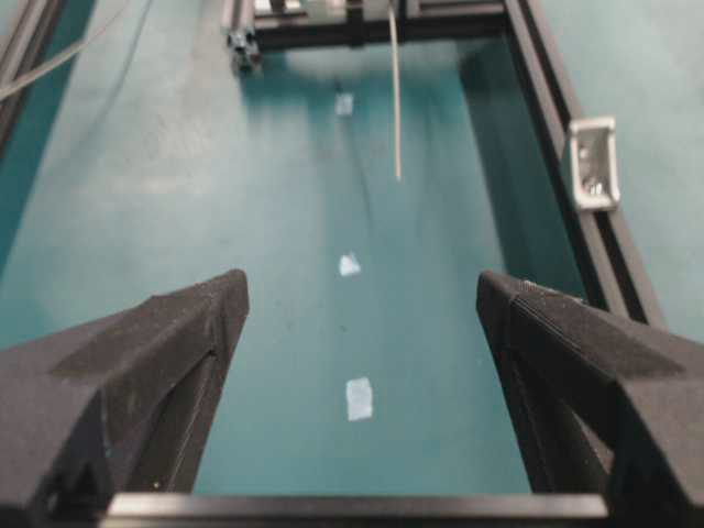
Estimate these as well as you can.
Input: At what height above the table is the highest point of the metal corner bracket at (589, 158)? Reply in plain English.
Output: It reaches 0.063 meters.
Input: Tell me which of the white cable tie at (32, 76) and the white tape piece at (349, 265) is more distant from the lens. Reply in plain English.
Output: The white cable tie is the more distant one.
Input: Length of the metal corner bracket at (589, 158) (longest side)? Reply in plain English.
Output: Somewhere around 0.039 meters.
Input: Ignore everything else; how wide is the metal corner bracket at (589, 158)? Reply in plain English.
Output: It measures about 0.023 meters.
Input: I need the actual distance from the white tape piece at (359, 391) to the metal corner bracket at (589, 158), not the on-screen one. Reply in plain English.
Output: Looks like 0.143 meters.
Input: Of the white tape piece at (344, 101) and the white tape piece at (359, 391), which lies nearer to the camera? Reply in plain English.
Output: The white tape piece at (359, 391) is nearer the lens.
